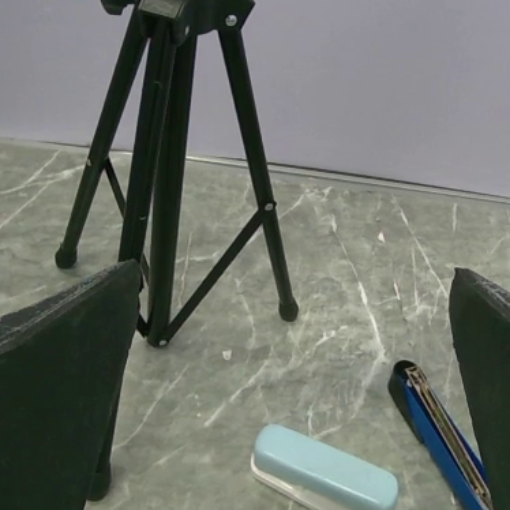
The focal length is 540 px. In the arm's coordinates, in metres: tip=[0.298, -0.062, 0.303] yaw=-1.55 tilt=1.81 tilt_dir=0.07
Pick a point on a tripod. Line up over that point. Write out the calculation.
Tripod: pixel (182, 0)
Where the gripper would land: below the picture
Offset right in the picture: about -0.065 m
Offset up in the picture: about 0.154 m
Picture right, in the arm's axes = (cos(yaw), sin(yaw)) = (cos(-1.55), sin(-1.55)) = (0.021, -1.000)
Picture up, in the arm's axes = (-sin(yaw), cos(yaw)) = (1.000, 0.021)
Move = offset right * picture right + offset up * picture up = -0.065 * (0.021, -1.000) + 0.154 * (1.000, 0.021) = (0.153, 0.068) m
Target = tip + move = (0.298, -0.062) + (0.153, 0.068) = (0.451, 0.006) m
Length of the move = sqrt(0.153^2 + 0.068^2) = 0.167 m
Lined up before the move (within 0.02 m)? 0.167 >= 0.02, so no
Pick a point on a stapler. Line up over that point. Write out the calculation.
Stapler: pixel (415, 398)
Where the gripper would land: below the picture
Offset right in the picture: about 0.154 m
Offset up in the picture: about 0.159 m
Picture right, in the arm's axes = (cos(yaw), sin(yaw)) = (cos(-1.55), sin(-1.55)) = (0.021, -1.000)
Picture up, in the arm's axes = (-sin(yaw), cos(yaw)) = (1.000, 0.021)
Move = offset right * picture right + offset up * picture up = 0.154 * (0.021, -1.000) + 0.159 * (1.000, 0.021) = (0.162, -0.151) m
Target = tip + move = (0.298, -0.062) + (0.162, -0.151) = (0.460, -0.213) m
Length of the move = sqrt(0.162^2 + (-0.151)^2) = 0.221 m
Lined up before the move (within 0.02 m)? 0.221 >= 0.02, so no
